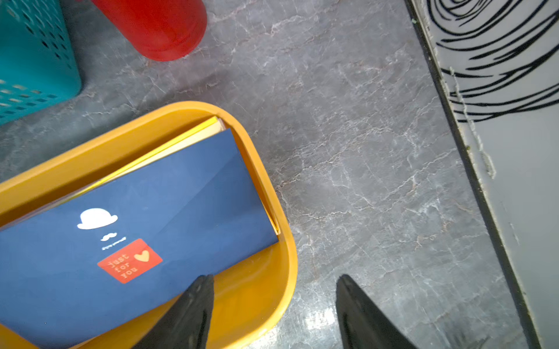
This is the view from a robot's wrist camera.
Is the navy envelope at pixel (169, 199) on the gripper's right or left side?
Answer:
left
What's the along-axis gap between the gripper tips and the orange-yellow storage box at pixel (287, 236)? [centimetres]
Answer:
4.1
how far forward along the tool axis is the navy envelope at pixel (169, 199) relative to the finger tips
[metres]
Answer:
0.058
